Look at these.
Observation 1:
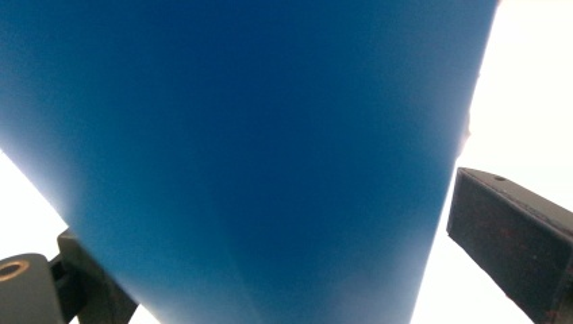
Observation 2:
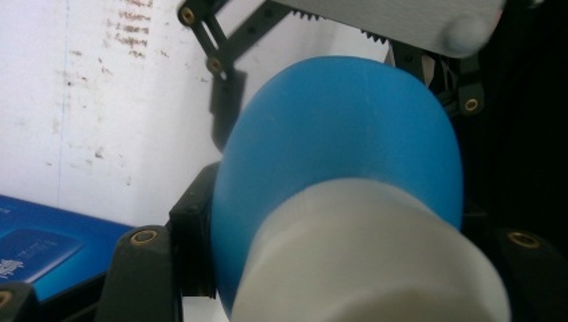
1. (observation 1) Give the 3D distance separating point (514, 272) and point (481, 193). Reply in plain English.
About 0.020m.
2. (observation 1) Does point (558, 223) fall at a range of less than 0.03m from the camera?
No
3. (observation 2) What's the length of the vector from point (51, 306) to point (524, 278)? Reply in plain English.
approx 0.113m
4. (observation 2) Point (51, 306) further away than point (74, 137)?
No
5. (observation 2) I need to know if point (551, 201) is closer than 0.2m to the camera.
No
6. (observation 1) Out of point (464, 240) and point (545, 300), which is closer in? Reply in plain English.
Point (545, 300) is nearer the lens.
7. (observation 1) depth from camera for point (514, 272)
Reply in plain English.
Point (514, 272) sits about 0.070m away.
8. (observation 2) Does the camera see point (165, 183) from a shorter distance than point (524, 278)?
No
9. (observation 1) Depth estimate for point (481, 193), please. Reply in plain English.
It's roughly 0.077m from the lens.
